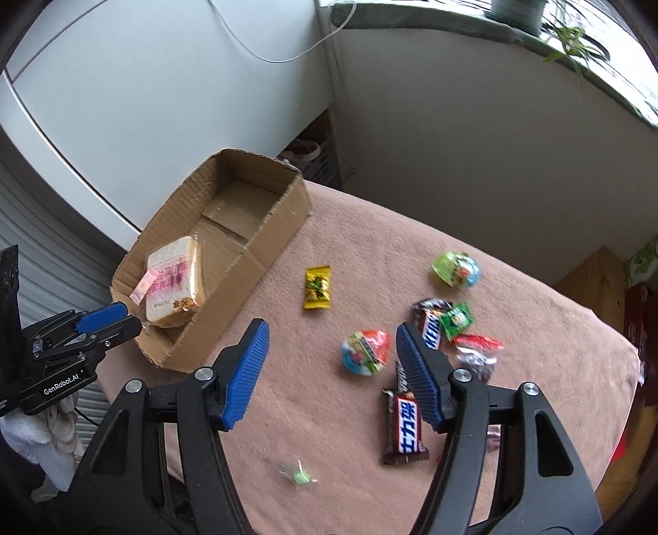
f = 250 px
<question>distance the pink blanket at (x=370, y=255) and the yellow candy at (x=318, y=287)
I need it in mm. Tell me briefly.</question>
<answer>They're about 67 mm apart.</answer>
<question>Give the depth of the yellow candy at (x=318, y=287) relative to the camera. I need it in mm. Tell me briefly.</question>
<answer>Maybe 259 mm.</answer>
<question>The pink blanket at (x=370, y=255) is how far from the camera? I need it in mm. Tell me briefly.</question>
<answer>275 mm or so.</answer>
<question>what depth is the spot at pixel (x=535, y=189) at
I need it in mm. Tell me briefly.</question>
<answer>500 mm.</answer>
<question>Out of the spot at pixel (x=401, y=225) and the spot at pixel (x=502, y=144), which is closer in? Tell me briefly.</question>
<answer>That's the spot at pixel (x=401, y=225).</answer>
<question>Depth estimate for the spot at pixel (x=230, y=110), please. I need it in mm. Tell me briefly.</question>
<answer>Roughly 399 mm.</answer>
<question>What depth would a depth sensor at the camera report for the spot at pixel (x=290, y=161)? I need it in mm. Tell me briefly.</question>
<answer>It's 736 mm away.</answer>
